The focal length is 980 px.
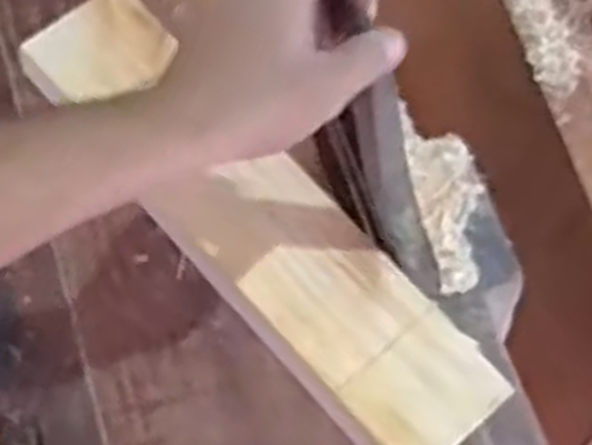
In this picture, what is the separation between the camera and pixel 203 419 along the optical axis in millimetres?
812

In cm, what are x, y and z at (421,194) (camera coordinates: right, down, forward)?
(10.9, -2.5, 90.4)

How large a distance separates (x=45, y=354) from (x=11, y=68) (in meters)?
0.271

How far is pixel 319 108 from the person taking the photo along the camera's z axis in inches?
18.75

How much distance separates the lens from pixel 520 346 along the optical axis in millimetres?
1180

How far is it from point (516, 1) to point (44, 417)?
0.618m

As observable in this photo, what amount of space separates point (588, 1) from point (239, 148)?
226.7 centimetres

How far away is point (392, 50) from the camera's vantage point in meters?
0.507

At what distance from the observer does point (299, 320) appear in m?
0.796

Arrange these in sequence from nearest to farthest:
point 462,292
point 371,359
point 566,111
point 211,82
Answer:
point 211,82 < point 371,359 < point 462,292 < point 566,111

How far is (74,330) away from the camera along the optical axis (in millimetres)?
812

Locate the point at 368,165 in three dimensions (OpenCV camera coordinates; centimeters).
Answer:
(5.9, -4.8, 84.6)

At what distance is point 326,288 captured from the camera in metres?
0.800

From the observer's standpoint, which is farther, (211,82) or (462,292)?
(462,292)

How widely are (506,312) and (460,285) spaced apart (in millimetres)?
55

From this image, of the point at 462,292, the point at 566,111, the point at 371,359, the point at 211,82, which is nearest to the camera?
the point at 211,82

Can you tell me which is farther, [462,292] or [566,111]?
[566,111]

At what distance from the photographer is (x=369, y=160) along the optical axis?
33.34 inches

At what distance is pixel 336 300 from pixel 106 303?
0.639 ft

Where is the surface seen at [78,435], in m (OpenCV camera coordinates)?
(-0.175, 0.171, 0.779)

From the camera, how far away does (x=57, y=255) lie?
83.0 centimetres

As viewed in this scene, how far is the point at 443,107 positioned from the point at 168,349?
587mm

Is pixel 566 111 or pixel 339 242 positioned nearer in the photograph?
pixel 339 242
